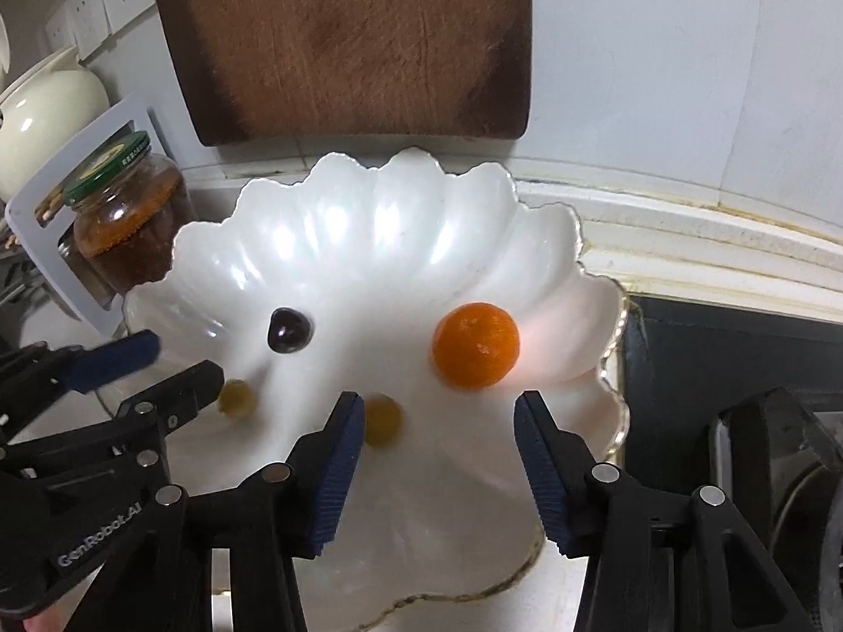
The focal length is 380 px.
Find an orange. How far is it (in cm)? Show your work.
Position in the image: (476, 341)
Edge pixels: (432, 346), (519, 346)
Apparent span = 519 − 432 = 87 px
Physical span ≈ 4.5 cm
Distance = focal length × physical span ÷ apparent span = 380 × 4.5 ÷ 87 = 19.7 cm
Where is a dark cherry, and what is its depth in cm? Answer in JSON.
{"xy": [291, 330], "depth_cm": 21.6}
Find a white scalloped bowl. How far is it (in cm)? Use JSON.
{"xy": [377, 252], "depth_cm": 27.4}
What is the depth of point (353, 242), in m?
0.27
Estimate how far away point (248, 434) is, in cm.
19.2
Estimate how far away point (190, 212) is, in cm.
24.4
